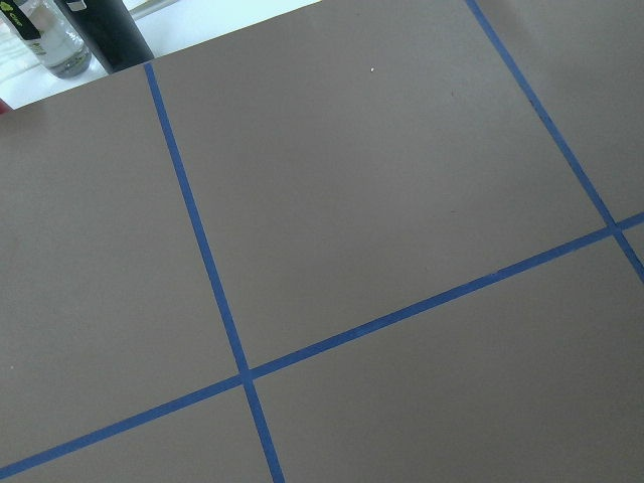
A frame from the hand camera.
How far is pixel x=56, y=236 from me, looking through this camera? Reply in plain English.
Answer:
The camera is separated from pixel x=56, y=236 by 51.3 cm.
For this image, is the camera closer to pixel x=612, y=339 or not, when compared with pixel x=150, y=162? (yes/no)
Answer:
yes
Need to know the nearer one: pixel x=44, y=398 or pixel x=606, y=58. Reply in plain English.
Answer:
Comparing pixel x=44, y=398 and pixel x=606, y=58, the smaller distance from the camera belongs to pixel x=44, y=398.
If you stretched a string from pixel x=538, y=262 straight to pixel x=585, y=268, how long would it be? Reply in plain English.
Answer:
Between pixel x=538, y=262 and pixel x=585, y=268, the distance is 4.5 cm.
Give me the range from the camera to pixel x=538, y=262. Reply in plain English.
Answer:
The distance from the camera to pixel x=538, y=262 is 47.3 cm.
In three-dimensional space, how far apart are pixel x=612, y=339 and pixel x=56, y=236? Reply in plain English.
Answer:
The straight-line distance between pixel x=612, y=339 and pixel x=56, y=236 is 58.1 cm.
